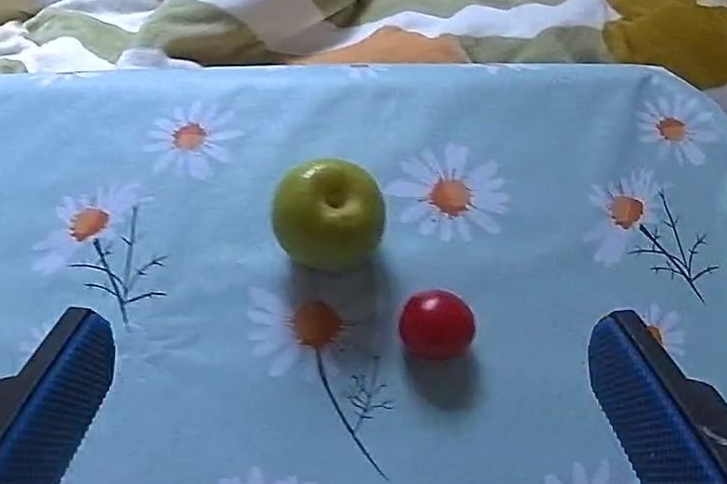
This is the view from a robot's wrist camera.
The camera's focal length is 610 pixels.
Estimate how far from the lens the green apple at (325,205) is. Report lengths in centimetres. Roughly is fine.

Around 26 cm.

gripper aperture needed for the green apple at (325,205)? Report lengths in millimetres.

I'd estimate 49 mm.

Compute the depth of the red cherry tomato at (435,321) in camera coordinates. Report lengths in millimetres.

Estimated at 249 mm.

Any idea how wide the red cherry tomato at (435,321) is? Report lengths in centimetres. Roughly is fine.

Around 3 cm, I'd say.

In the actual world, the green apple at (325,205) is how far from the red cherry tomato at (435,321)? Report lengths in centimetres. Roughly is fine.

Around 7 cm, point to point.

